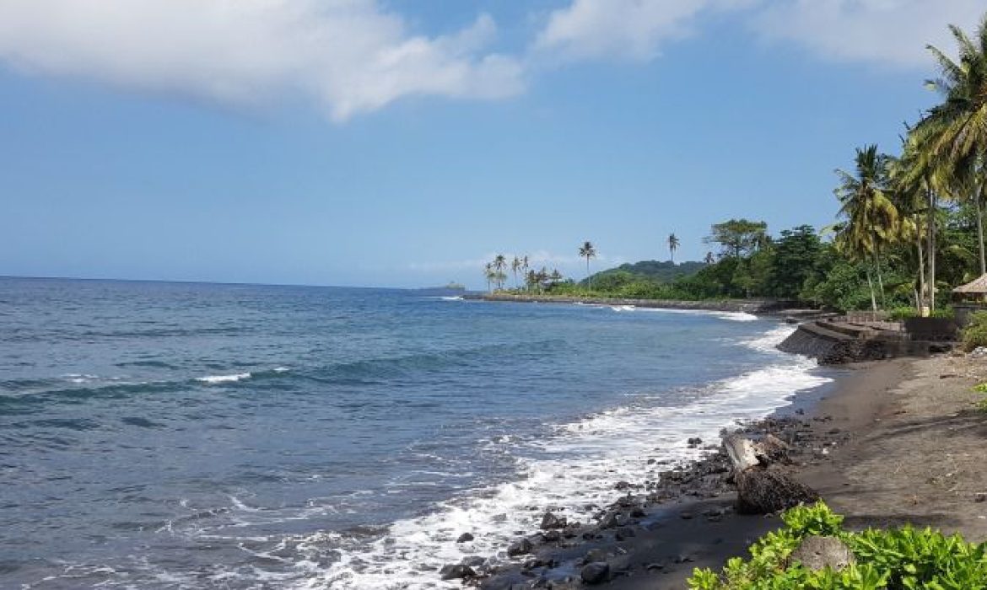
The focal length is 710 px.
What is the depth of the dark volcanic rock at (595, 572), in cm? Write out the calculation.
Opposite edges: (580, 573), (610, 573)
Physical span ≈ 34.9 cm
Span in the image = 610 − 580 = 30 px
Distance from the camera = focal length × physical span / span in the image = 710 × 34.9 / 30 = 826.0 cm
